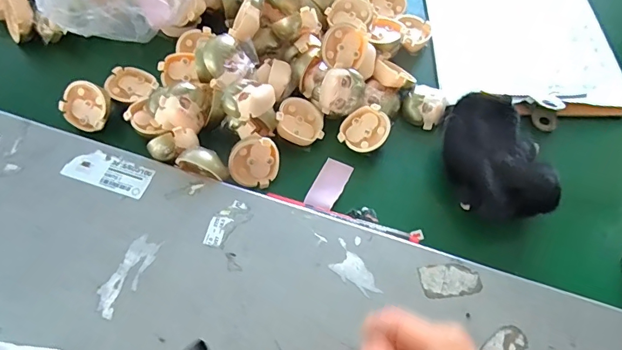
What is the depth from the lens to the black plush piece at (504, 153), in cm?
40.9
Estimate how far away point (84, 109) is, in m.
0.424
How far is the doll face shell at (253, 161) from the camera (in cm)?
41.5
